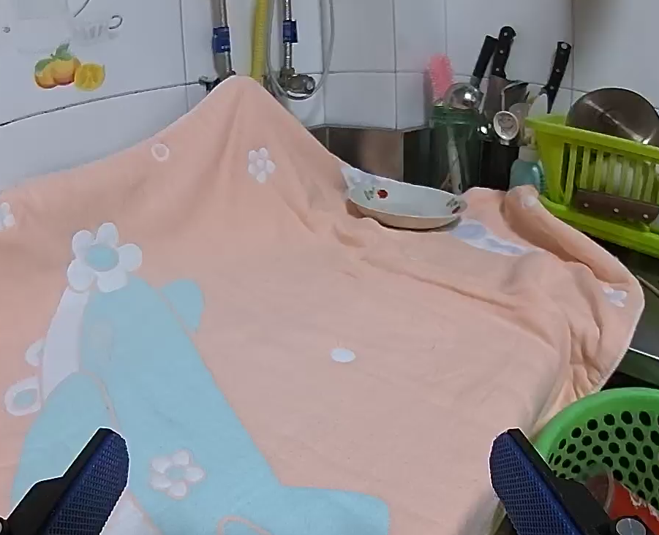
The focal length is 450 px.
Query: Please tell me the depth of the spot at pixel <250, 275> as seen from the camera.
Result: ~51.4 centimetres
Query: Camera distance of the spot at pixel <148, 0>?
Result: ~51.3 centimetres
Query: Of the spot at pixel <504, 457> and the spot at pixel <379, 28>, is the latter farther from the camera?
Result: Yes
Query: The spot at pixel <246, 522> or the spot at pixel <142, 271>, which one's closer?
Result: The spot at pixel <246, 522>
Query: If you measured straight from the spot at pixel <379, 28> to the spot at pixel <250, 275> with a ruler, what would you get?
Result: ~52.7 centimetres
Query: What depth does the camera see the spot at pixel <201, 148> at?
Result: ~58.9 centimetres
